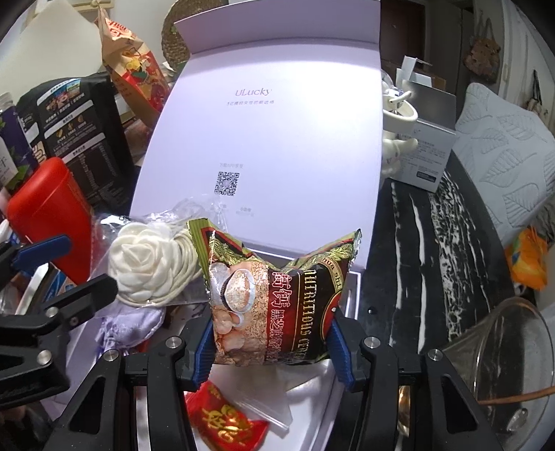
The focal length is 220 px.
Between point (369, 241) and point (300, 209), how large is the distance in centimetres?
5.1

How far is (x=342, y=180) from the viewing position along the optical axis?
0.485 feet

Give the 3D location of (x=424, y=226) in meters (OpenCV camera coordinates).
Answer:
(0.187, -0.002, 0.240)

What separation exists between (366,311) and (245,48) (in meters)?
0.295

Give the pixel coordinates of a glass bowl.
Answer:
(509, 358)

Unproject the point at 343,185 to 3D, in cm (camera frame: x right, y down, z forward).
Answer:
(4.5, -2.8, 14.7)

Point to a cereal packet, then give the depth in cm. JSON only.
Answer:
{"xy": [273, 296], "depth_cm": 8.3}

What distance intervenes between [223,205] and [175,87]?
17.0 centimetres

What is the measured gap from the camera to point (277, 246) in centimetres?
15.3

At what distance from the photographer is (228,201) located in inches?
6.54

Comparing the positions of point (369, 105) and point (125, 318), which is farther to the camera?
point (369, 105)

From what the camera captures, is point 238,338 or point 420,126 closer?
point 238,338

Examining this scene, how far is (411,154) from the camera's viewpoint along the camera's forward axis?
0.261 meters

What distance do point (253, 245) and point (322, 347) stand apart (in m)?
0.088

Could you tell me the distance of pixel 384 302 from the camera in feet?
0.592

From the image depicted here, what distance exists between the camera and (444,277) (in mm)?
188

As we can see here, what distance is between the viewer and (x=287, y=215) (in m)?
0.154

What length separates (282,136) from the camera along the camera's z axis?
0.162m

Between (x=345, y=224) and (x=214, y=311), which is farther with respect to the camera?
(x=345, y=224)
